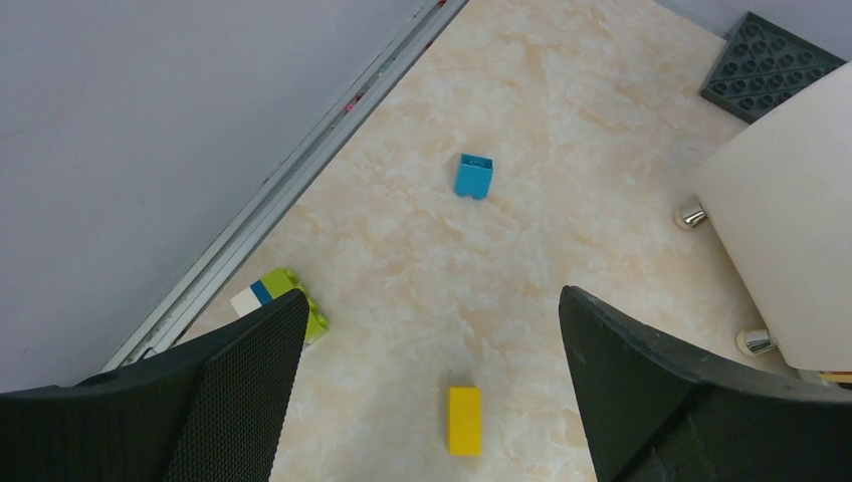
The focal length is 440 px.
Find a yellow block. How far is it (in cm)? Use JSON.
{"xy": [464, 420], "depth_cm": 33.9}
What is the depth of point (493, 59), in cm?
46.7
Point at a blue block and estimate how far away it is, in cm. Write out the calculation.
Pixel: (472, 176)
Endpoints: (470, 197), (478, 155)
Size in the image = sqrt((478 - 470)^2 + (197 - 155)^2) = 43 px
Actual size: about 4.0 cm
Distance = focal length * actual size / size in the image = 440 * 4.0 / 43 = 40.9 cm
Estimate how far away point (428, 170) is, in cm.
42.6
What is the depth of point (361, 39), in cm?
46.4
